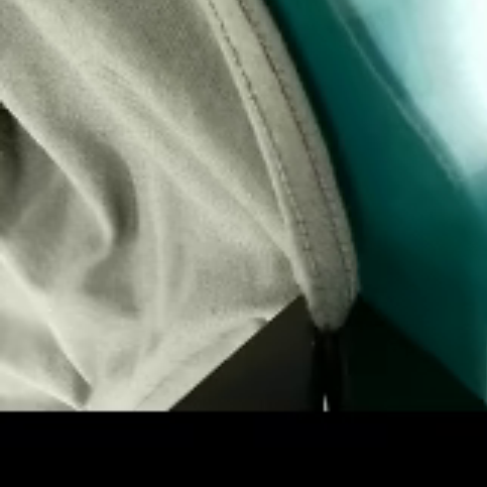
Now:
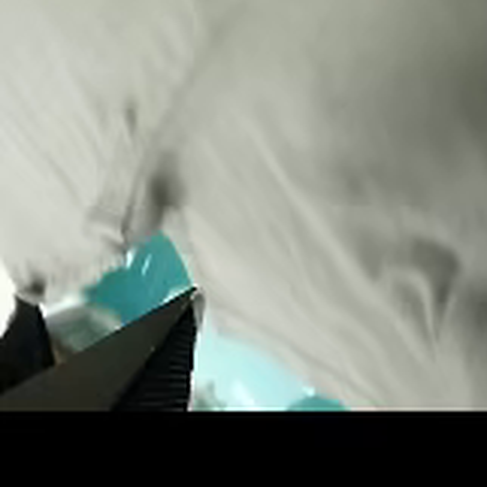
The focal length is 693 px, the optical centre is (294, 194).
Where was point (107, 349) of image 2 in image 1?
on the gripper
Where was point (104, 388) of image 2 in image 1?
on the gripper
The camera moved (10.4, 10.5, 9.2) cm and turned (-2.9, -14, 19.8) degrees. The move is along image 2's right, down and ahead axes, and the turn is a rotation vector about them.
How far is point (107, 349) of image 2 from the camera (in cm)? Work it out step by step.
Same point in image 1: it moves with the camera, so can't triangulate
Estimated depth ≈ 13.1 cm
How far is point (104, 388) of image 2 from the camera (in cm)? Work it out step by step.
Same point in image 1: it moves with the camera, so can't triangulate
Estimated depth ≈ 11.3 cm
